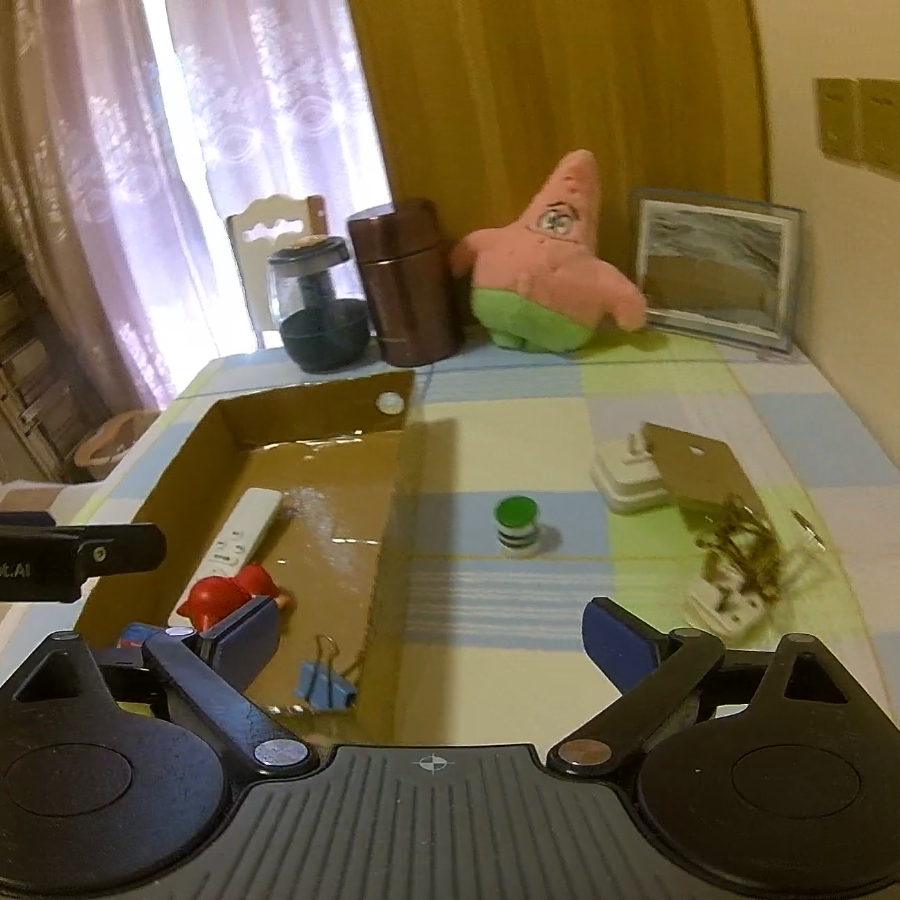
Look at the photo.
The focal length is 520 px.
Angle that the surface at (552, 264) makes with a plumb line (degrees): 36 deg
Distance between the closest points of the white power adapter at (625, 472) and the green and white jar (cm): 5.8cm
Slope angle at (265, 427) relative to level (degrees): 84 deg
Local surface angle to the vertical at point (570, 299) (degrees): 9 deg
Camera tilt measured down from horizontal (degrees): 35 deg
